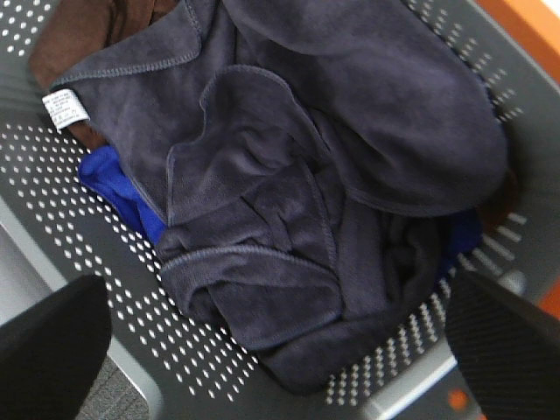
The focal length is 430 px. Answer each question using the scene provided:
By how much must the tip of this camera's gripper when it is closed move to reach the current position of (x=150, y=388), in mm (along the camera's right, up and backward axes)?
(-71, -78, -122)

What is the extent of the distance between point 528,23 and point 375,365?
203 mm

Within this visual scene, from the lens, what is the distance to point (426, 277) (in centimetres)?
27.7

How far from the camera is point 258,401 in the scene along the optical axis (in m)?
0.288

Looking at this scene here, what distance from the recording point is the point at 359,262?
0.293m

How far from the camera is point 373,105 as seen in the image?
0.931 ft

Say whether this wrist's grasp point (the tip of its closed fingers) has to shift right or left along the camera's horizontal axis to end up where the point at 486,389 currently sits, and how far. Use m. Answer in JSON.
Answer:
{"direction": "right", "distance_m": 0.050}

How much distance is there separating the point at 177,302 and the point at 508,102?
0.804 feet

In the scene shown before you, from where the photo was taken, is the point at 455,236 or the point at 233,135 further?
the point at 233,135

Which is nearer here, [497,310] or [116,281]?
[497,310]

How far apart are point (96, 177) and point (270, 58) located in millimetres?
166

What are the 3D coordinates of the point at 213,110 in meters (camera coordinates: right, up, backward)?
(-0.044, 0.055, -0.296)

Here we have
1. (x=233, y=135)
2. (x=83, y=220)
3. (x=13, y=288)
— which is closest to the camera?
(x=83, y=220)

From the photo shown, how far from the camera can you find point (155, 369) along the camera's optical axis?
253 mm

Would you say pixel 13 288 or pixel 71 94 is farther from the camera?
pixel 13 288

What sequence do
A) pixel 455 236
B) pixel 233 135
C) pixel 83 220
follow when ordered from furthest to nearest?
pixel 233 135
pixel 83 220
pixel 455 236

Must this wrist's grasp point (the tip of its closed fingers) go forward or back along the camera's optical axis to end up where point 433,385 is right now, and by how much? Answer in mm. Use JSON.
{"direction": "forward", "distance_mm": 84}

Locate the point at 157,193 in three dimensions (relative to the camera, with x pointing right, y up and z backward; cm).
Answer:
(-9.6, -0.2, -34.2)

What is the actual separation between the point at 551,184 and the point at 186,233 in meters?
0.238

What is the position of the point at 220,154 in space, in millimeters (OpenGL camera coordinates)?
(-45, 29, -337)

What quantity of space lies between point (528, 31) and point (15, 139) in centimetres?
33.1

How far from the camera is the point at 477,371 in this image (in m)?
0.107

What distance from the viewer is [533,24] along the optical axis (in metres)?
0.165

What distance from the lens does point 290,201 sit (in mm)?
334

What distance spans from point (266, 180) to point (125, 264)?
0.399 ft

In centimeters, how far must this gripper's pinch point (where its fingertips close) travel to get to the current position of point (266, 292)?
20.1

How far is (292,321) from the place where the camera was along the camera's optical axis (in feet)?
1.005
